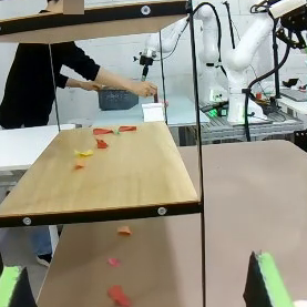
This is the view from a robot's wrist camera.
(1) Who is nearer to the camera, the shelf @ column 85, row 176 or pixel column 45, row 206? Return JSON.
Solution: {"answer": "pixel column 45, row 206"}
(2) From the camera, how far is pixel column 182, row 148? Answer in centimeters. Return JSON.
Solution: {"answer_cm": 114.4}
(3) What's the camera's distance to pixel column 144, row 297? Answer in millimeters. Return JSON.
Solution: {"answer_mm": 488}
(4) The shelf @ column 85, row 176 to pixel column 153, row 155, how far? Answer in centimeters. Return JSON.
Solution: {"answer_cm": 10.9}
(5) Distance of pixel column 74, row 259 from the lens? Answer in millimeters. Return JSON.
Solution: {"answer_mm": 589}
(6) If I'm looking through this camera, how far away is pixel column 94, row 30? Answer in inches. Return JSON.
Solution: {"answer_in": 14.0}
